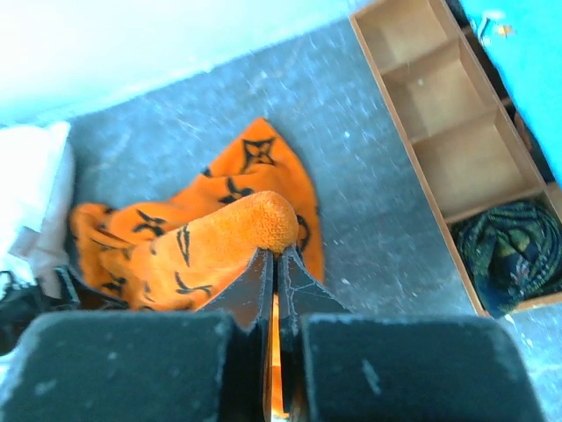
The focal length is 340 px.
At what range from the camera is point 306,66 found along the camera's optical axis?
458mm

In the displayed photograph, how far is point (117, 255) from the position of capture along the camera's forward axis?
1.692 ft

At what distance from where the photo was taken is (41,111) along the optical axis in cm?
68.5

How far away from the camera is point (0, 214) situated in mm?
515

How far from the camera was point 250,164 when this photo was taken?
0.455m

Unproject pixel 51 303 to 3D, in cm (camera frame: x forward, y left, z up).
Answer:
(41.5, 28.1, -11.2)

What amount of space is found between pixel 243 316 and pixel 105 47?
0.561 m

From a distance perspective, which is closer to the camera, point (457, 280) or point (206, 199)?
point (457, 280)

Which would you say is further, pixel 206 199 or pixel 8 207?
pixel 8 207

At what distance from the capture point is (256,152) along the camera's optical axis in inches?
17.91

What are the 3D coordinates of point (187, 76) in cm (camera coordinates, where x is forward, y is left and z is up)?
(55.4, 15.2, 21.9)

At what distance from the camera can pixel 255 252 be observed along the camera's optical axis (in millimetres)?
128

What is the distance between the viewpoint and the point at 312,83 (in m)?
0.450

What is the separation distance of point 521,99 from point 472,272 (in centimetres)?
14.5

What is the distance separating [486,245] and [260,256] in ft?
0.766

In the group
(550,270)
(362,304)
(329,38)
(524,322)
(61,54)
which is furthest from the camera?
(61,54)

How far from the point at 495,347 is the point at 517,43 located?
1.085 ft

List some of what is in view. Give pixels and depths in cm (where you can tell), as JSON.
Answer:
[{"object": "pillow", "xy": [31, 176], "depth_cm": 54.2}, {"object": "pillowcase", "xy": [203, 238]}, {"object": "dark patterned cloth", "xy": [509, 251], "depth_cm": 27.5}]
